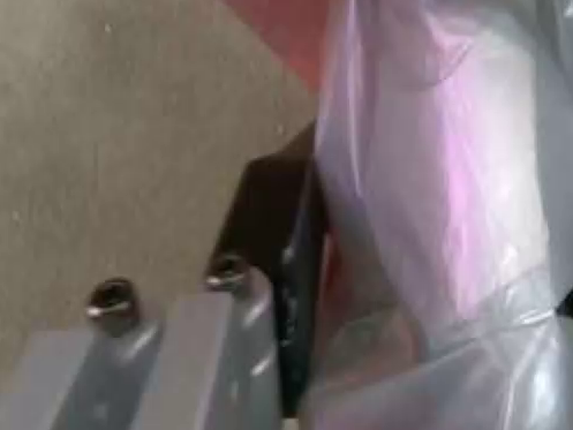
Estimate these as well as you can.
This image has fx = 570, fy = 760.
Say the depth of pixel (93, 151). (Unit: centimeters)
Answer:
about 33.4 centimeters
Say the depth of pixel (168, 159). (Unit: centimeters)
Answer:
about 33.4 centimeters
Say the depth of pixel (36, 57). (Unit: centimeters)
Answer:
about 34.1 centimeters
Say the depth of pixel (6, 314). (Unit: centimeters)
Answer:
about 32.1 centimeters
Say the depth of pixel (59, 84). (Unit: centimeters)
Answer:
about 33.9 centimeters
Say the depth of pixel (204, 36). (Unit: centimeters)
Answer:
about 34.3 centimeters
